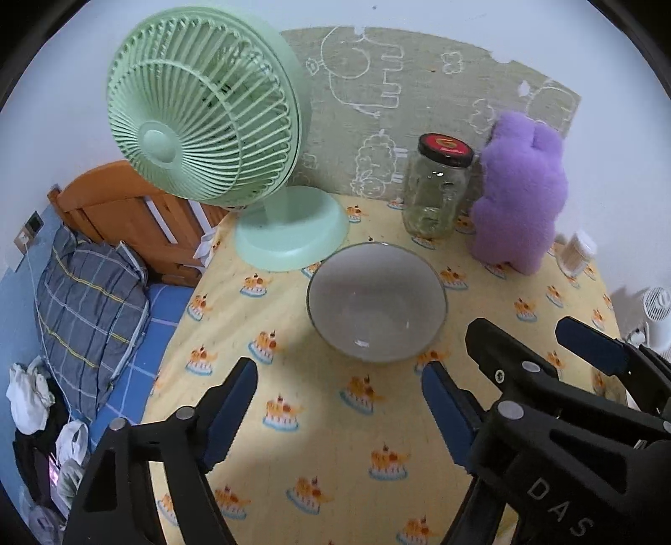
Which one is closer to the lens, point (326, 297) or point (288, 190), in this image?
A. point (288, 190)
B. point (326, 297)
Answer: B.
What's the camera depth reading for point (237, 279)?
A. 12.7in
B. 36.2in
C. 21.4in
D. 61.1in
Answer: A.
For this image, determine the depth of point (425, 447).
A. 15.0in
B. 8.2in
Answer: B.
